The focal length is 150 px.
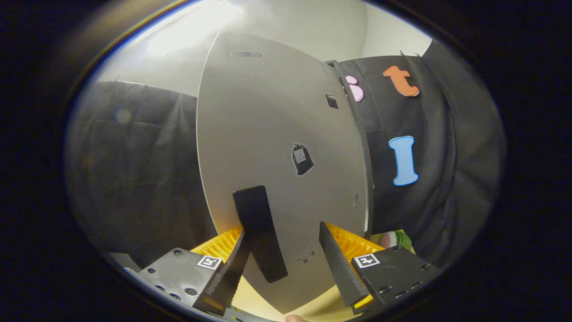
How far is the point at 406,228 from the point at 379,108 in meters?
0.901

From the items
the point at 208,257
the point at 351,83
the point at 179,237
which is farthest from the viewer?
the point at 351,83

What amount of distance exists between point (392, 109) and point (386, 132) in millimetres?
164

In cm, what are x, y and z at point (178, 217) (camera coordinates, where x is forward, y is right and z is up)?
(62.2, -65.3, -33.7)

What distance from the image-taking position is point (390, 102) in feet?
2.016

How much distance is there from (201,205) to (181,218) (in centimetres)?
17.9

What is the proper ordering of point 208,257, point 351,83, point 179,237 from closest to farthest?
point 208,257
point 179,237
point 351,83

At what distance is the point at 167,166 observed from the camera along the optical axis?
0.622 metres

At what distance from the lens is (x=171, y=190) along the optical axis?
625 millimetres

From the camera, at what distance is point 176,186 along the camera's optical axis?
0.660m

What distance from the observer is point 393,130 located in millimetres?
649

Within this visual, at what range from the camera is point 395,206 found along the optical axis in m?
0.708

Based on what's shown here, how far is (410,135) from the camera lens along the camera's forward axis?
591 mm

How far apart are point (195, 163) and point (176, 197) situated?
285 millimetres

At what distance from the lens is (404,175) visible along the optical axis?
2.151 feet

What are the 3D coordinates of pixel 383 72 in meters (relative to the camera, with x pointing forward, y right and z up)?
(0.575, 0.576, 0.669)

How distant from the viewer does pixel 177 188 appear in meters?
0.662

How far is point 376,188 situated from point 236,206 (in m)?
0.864

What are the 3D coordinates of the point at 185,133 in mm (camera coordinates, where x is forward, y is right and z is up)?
(755, -680, 245)

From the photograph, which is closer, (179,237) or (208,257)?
(208,257)

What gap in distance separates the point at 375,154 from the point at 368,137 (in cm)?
11.7

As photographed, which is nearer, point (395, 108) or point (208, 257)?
point (208, 257)

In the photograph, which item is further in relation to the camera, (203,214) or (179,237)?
(203,214)
